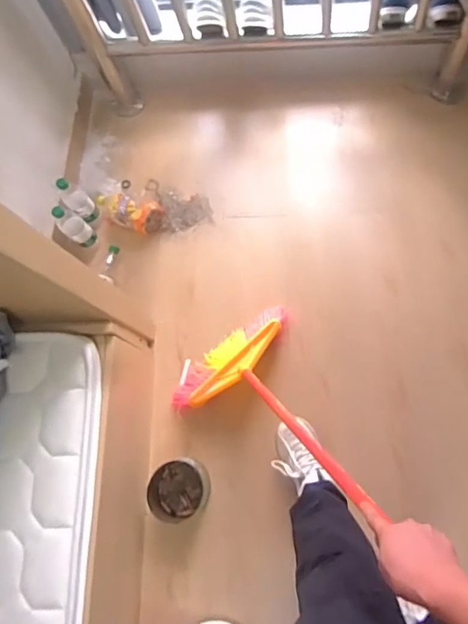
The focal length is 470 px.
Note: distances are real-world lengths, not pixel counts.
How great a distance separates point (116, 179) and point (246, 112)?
63.0cm

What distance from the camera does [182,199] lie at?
168.5cm

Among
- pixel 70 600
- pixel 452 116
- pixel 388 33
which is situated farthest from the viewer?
pixel 452 116

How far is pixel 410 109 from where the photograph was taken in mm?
1811

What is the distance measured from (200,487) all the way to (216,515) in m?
0.083

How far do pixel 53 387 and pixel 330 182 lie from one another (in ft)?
3.616

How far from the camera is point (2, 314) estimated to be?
111.8cm

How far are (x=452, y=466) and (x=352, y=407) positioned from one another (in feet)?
1.050

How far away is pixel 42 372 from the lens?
45.57 inches

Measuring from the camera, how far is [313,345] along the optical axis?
1483mm

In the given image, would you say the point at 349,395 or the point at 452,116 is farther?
the point at 452,116

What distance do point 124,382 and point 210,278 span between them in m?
0.496

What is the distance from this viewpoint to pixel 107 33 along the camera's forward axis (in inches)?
67.56

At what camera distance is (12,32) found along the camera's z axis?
4.623 ft

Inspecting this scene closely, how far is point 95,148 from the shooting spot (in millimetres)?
1813

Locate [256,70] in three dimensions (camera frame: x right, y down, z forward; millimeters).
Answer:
(89, -998, 1848)

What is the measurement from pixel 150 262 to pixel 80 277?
59.6cm

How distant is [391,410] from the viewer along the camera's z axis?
142.1 centimetres

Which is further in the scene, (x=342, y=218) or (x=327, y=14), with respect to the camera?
(x=342, y=218)

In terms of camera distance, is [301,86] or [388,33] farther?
[301,86]

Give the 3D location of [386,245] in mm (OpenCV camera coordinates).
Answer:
(524, -228, 1560)

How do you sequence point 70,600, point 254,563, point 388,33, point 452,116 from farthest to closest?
point 452,116 → point 388,33 → point 254,563 → point 70,600

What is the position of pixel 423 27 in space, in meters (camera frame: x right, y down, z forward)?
(0.635, -0.958, 1.428)
